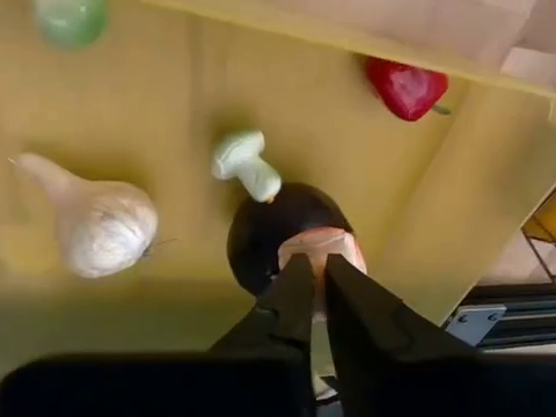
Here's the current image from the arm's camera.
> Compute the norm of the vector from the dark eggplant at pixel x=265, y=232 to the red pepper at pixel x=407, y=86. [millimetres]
roughly 99 millimetres
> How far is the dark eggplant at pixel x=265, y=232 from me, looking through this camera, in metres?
roughly 0.199 metres
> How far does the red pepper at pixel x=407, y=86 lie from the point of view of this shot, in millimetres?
roughly 172 millimetres
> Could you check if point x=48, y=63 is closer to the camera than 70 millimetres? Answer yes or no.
no
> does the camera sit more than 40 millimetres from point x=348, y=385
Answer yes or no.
yes
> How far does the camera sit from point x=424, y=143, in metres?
roughly 0.219 metres
